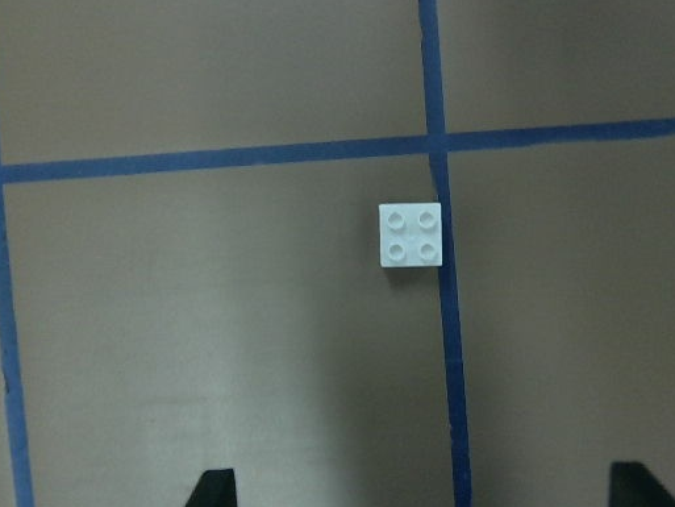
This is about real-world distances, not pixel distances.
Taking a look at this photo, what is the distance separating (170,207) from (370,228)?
0.109 metres

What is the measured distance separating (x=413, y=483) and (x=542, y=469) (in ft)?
0.238

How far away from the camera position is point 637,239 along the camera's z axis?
12.90 inches

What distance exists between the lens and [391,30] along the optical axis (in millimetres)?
328

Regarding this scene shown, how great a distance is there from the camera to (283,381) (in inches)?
13.33

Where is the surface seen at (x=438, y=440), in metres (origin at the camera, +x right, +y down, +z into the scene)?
(0.056, 0.104, 0.336)

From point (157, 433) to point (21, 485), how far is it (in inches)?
3.19

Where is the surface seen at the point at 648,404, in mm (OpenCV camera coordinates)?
(173, 85, 331)

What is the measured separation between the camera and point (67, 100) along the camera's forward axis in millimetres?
337

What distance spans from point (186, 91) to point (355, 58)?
3.66 inches

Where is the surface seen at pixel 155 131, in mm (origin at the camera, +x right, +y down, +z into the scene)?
(-98, -66, 336)

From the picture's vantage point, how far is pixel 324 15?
12.97 inches

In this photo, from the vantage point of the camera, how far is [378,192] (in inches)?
13.09

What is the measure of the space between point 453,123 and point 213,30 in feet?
0.451

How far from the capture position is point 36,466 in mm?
346

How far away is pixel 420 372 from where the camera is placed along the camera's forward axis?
13.21 inches

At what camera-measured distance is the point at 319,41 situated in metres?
0.330

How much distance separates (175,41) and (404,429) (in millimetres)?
245
